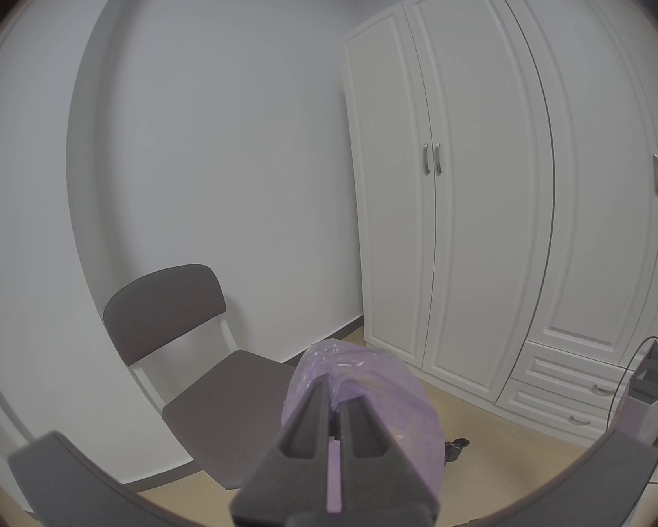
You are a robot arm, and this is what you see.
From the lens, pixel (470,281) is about 65.8 centimetres away.
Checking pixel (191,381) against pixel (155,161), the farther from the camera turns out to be pixel (191,381).
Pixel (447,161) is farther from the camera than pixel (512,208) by 12.3 centimetres.
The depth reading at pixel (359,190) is 95.0 centimetres.
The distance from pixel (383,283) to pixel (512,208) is 64.9 centimetres.
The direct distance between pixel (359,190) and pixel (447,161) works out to 42.9 centimetres.
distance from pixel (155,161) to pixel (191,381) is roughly 94.5 centimetres
